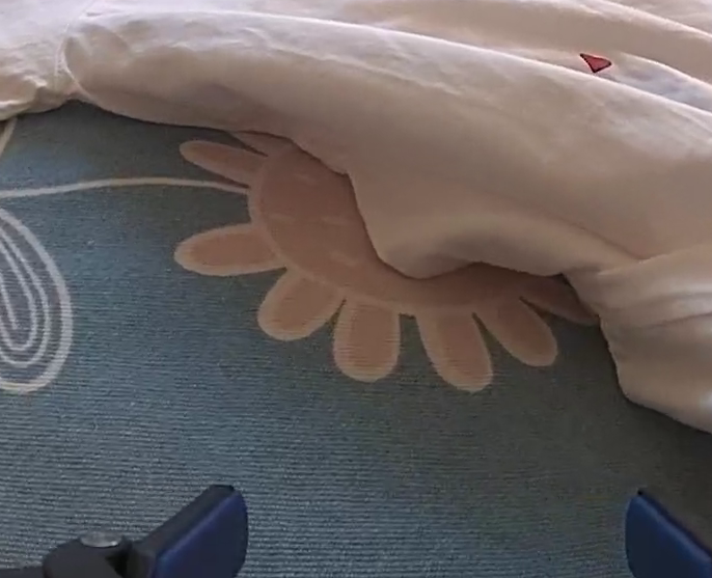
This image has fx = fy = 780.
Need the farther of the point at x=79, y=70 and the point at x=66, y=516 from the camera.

The point at x=79, y=70.

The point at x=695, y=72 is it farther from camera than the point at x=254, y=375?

Yes.

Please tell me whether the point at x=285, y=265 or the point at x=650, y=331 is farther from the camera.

The point at x=285, y=265.

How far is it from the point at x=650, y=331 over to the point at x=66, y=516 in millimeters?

Approx. 161 mm.

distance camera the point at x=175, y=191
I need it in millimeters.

Approx. 249 mm.

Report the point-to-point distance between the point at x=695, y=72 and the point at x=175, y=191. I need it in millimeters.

Approx. 261 mm.

